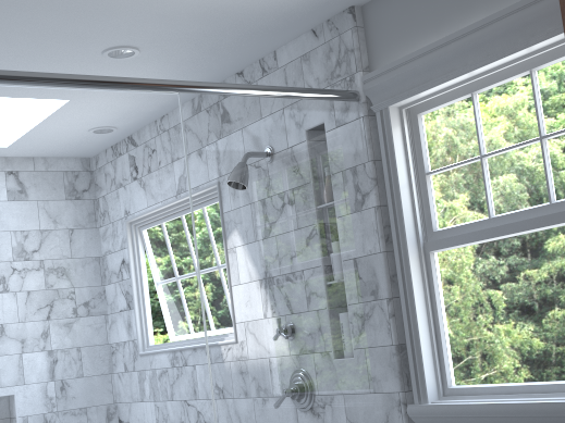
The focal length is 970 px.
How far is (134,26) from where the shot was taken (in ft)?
11.2

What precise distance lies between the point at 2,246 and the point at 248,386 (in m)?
2.29

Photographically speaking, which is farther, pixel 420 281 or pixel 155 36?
pixel 155 36

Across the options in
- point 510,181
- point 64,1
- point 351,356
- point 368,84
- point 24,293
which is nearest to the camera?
point 64,1

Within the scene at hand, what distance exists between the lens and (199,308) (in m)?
6.97

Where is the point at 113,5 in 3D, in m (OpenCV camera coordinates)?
(-0.55, -0.67, 3.19)

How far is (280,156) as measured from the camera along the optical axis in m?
7.22

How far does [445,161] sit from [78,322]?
32.9ft

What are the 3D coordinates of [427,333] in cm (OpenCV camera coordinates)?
(49, 41, 324)

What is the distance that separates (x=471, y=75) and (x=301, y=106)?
447 cm

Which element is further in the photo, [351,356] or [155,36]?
[351,356]

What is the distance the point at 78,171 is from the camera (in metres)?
7.92

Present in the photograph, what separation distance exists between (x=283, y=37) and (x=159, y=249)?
3.85 m

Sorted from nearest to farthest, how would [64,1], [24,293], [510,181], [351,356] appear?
[64,1], [351,356], [24,293], [510,181]

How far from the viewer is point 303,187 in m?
7.03

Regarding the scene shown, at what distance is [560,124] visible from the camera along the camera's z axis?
50.1 ft

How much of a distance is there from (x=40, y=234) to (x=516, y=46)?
5.27m

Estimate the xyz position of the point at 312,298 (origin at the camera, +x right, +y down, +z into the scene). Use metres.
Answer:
(0.20, 0.59, 6.46)

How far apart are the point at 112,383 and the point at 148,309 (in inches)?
23.3

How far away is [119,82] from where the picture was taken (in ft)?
9.57

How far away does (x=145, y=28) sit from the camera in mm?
3445

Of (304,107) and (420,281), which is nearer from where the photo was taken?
(420,281)

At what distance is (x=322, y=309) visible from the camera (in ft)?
21.0
